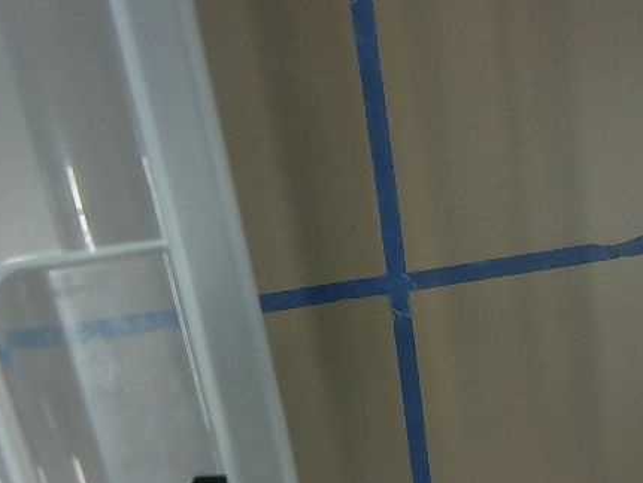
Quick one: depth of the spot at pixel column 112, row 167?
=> About 12.7 inches.
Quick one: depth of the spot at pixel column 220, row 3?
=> About 12.0 inches.
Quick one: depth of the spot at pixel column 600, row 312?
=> About 13.8 inches.
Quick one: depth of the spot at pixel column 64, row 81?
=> About 12.3 inches.
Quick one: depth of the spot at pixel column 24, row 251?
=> About 13.0 inches.
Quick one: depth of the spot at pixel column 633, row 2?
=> About 12.1 inches.
